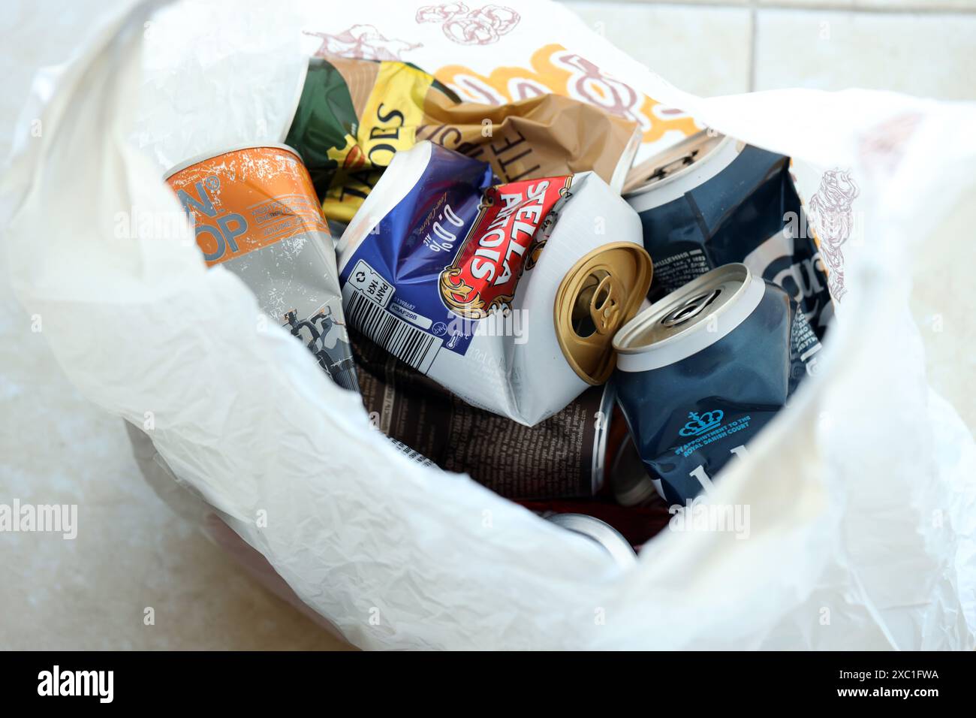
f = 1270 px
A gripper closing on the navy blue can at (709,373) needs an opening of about 63 mm.
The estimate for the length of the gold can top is 52 mm.
